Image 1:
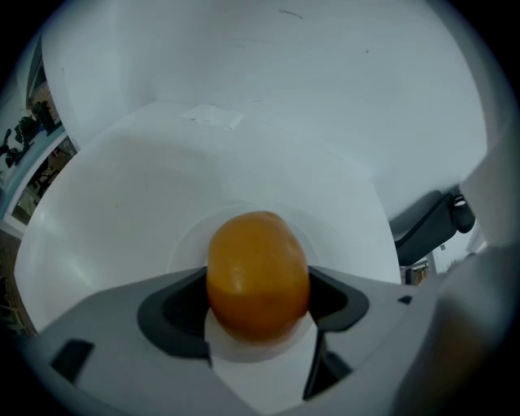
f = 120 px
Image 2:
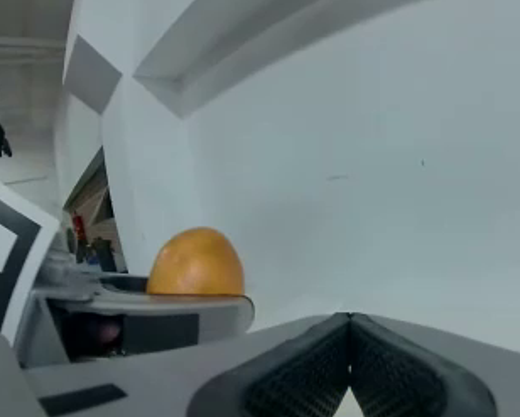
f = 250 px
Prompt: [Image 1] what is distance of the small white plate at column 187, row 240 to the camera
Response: 12.5 cm

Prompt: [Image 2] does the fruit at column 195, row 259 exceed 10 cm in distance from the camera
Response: yes

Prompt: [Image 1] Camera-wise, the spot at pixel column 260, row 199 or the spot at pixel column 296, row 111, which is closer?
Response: the spot at pixel column 260, row 199

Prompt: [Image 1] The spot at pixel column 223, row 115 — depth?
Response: 26.6 cm

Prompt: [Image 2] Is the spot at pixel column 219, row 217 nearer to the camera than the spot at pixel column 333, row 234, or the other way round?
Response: the spot at pixel column 333, row 234

